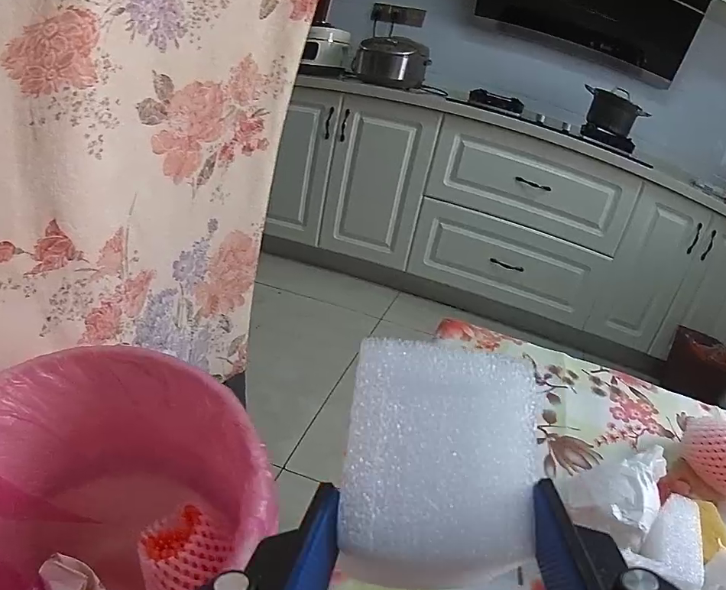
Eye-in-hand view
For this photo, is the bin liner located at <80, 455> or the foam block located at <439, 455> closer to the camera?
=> foam block
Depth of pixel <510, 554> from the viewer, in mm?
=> 98
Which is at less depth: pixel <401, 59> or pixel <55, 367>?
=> pixel <55, 367>
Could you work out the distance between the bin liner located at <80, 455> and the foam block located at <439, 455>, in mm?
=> 340
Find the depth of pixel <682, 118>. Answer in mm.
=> 1682
